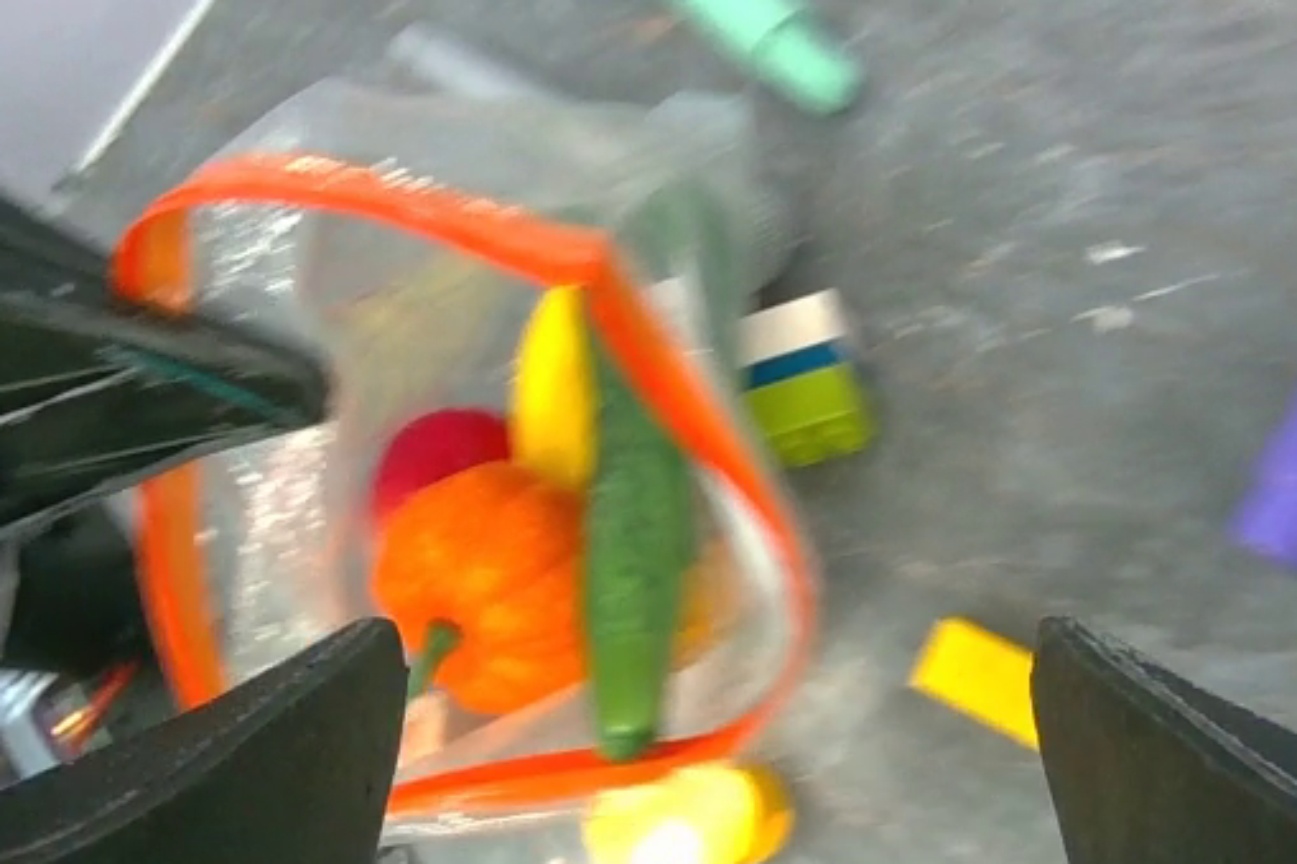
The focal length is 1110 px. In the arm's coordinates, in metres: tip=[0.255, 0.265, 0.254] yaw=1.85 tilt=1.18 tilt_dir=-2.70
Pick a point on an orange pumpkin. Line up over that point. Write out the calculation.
Orange pumpkin: pixel (482, 574)
Going straight down, the gripper lands at: (990, 736)
Gap right in the picture ≈ -0.129 m
Gap up in the picture ≈ 0.043 m
Picture right, in the arm's axes = (cos(yaw), sin(yaw)) = (cos(1.85), sin(1.85)) = (-0.276, 0.961)
Picture up, in the arm's axes = (-sin(yaw), cos(yaw)) = (-0.961, -0.276)
Move = gap right · picture right + gap up · picture up = -0.129 · (-0.276, 0.961) + 0.043 · (-0.961, -0.276) = (-0.006, -0.136) m
New position = tip + move = (0.255, 0.265) + (-0.006, -0.136) = (0.249, 0.129) m
Distance to move = √((-0.006)² + (-0.136)²) = 0.136 m
Lined up already (within 0.02 m)? 0.136 ≥ 0.02, so no
